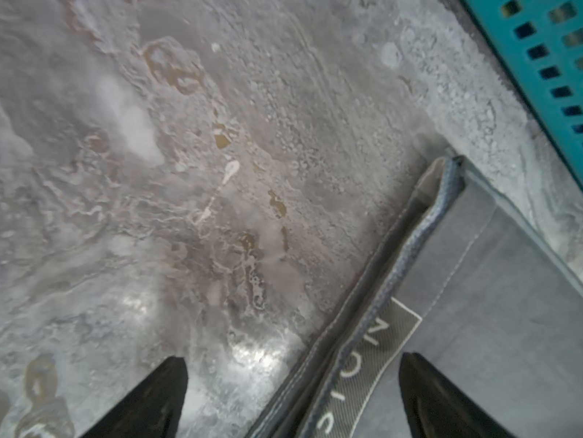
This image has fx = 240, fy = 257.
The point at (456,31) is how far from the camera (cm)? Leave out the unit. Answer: 11.5
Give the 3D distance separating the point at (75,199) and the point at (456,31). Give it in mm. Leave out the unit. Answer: 177
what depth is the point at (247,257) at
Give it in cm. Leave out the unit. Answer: 10.7
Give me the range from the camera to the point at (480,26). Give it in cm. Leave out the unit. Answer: 11.7
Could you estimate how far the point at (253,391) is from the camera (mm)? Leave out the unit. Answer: 112
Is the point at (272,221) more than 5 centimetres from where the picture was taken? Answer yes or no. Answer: Yes.
